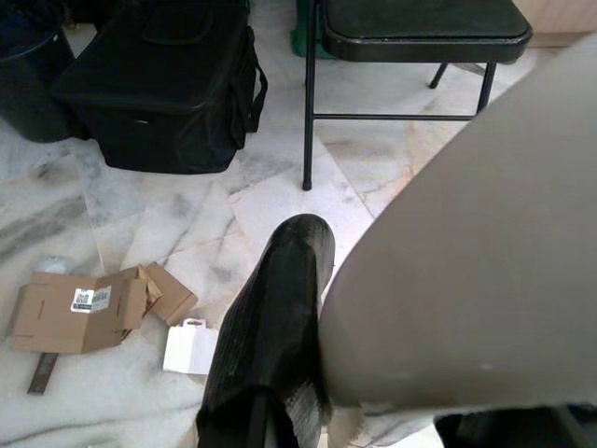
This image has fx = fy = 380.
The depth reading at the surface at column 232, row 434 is 6.2 cm.
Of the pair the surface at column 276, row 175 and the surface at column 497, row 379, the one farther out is the surface at column 276, row 175.
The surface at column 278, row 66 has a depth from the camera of 113.8 cm.
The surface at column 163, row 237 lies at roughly 84.0 cm from the camera.
